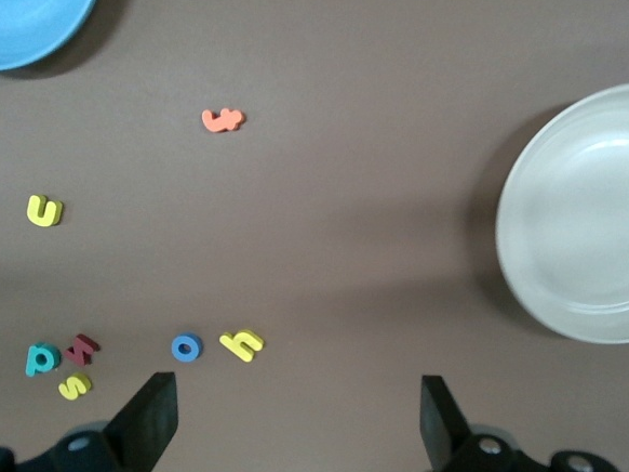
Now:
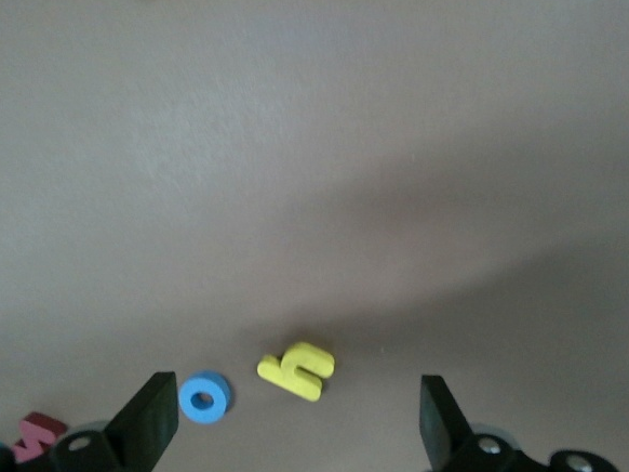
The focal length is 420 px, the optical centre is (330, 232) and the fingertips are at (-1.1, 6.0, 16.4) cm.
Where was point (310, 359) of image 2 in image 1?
[249, 339]
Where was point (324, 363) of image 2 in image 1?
[257, 343]
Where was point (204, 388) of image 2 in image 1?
[187, 342]
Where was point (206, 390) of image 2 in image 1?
[188, 343]
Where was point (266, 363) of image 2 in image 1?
[225, 336]
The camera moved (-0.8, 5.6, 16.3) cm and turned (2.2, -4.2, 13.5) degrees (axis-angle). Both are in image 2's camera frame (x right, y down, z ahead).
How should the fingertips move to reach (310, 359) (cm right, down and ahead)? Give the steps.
Same point in image 1: (249, 339)
Lens distortion: small
Without the rotation = (249, 339) rotated by (-2.2, 4.2, -13.5) degrees = (309, 368)
Disparity in y = 368 - 359 = 9 px, too small to triangulate
Depth: about 20.1 cm
Right of the camera = (x - centre x) * depth / focal length = (310 - 330) * 20.1 / 420 = -1.0 cm
Down from the camera = (y - centre y) * depth / focal length = (359 - 232) * 20.1 / 420 = 6.1 cm
From the fingertips = (right, down, depth) - fingertips = (-1.0, 6.1, 20.1) - (-1.1, 6.0, 16.4) = (0.1, 0.1, 3.7) cm
Is that point where the fingertips would close? no
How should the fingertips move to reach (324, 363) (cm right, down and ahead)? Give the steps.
Same point in image 1: (257, 343)
Lens distortion: small
Without the rotation = (257, 343) rotated by (-2.2, 4.2, -13.5) degrees = (317, 370)
Disparity in x = 317 - 324 = -7 px, too small to triangulate
Depth: about 20.1 cm
Right of the camera = (x - centre x) * depth / focal length = (324 - 330) * 20.1 / 420 = -0.3 cm
Down from the camera = (y - centre y) * depth / focal length = (363 - 232) * 20.1 / 420 = 6.3 cm
From the fingertips = (right, down, depth) - fingertips = (-0.3, 6.3, 20.1) - (-1.1, 6.0, 16.4) = (0.8, 0.3, 3.7) cm
Is that point where the fingertips would close? no
